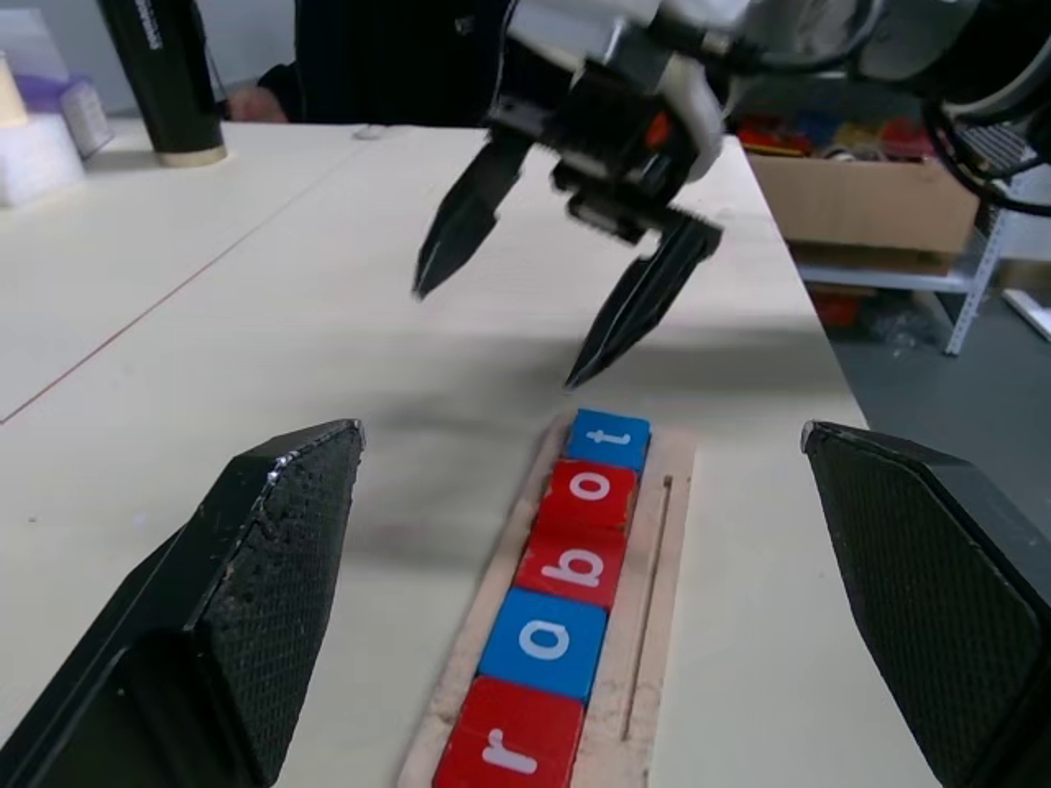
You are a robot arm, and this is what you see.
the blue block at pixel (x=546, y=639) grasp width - 3 centimeters
